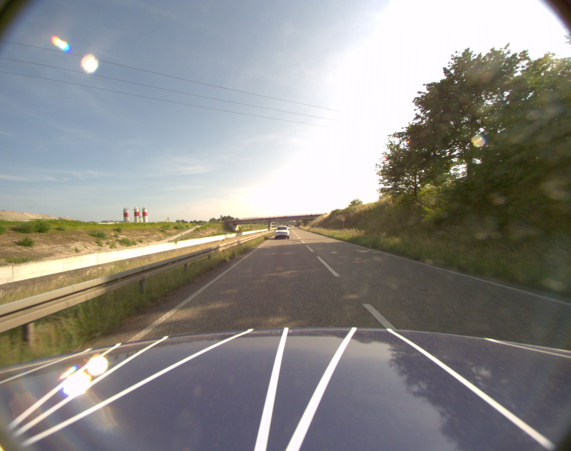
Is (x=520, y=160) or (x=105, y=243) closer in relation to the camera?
(x=520, y=160)

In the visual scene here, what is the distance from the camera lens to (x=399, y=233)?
16.7 meters

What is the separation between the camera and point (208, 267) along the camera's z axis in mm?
7412

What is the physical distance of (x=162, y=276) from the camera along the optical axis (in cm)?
515

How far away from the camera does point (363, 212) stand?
33896mm

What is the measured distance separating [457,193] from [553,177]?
4.10 metres

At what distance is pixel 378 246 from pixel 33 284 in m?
23.8

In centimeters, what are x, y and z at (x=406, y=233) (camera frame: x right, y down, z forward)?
(932, 44, 1552)

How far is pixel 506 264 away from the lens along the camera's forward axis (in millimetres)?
5581

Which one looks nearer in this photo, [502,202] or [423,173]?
[502,202]

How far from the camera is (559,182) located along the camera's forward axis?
7507mm

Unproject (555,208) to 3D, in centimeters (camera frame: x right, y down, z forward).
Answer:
(962, -70, 718)

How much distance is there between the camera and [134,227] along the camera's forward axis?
7084 cm

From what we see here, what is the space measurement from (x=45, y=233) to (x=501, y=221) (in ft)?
213

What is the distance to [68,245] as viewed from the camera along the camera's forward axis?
39143 mm

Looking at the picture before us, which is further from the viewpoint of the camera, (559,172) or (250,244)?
(250,244)

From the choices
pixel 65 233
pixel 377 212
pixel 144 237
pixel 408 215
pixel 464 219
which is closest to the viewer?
pixel 464 219

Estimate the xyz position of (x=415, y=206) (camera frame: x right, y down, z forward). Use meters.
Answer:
(12.72, -2.10, 19.82)

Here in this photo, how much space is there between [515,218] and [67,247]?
197ft

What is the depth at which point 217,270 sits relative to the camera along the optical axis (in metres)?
7.96

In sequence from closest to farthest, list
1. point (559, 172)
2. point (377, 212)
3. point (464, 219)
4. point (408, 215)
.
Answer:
point (559, 172)
point (464, 219)
point (408, 215)
point (377, 212)

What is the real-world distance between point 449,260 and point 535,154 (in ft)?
16.7

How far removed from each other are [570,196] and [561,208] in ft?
3.02
